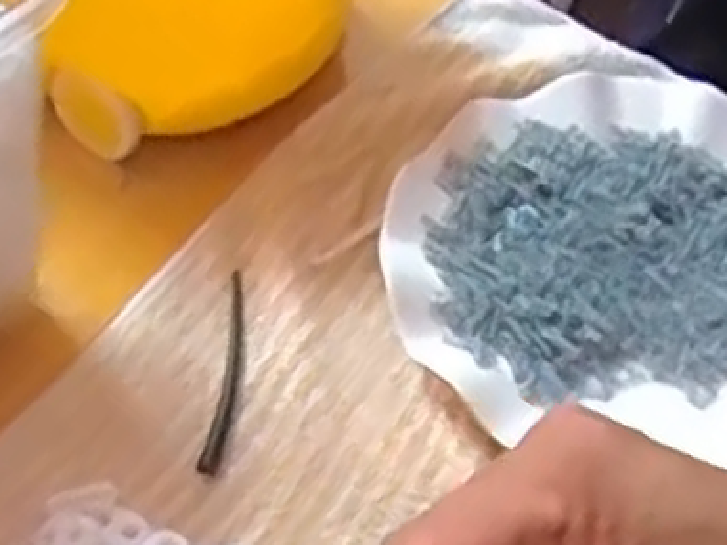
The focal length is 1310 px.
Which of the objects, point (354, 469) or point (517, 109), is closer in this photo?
point (354, 469)

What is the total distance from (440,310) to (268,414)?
0.068 metres

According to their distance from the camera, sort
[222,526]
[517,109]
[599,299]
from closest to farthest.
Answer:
[222,526], [599,299], [517,109]

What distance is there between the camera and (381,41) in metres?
0.572

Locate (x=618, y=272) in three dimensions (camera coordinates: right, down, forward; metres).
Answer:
(0.091, 0.000, 0.468)

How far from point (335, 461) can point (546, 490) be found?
0.135m

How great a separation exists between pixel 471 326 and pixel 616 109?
0.125 metres

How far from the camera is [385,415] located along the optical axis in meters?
0.443

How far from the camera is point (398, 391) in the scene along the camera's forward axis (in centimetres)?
44.9

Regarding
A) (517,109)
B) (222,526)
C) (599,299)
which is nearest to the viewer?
(222,526)

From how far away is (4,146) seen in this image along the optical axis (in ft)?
1.226

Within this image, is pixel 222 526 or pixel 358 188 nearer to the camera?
pixel 222 526

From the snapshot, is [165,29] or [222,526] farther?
[165,29]

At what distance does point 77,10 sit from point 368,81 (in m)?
0.143

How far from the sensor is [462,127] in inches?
19.71

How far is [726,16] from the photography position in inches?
59.85

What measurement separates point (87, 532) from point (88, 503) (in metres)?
0.014

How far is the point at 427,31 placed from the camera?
575mm

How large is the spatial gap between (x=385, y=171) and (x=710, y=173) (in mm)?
124

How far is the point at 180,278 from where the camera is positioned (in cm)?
47.1

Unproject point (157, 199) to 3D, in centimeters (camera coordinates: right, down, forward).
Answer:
(-8.0, -2.8, 51.1)

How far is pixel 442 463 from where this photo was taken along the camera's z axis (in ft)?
1.389

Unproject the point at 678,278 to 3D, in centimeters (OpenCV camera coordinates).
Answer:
(11.2, 0.2, 46.9)
